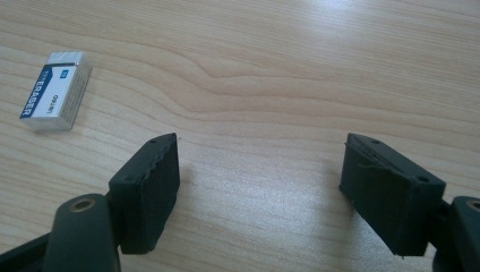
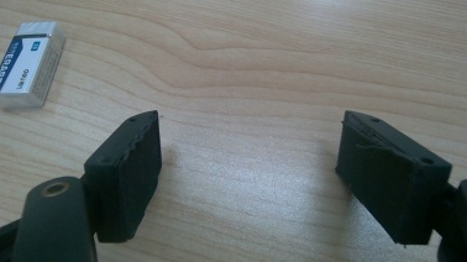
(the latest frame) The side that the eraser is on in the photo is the left.
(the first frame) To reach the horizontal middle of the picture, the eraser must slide right.
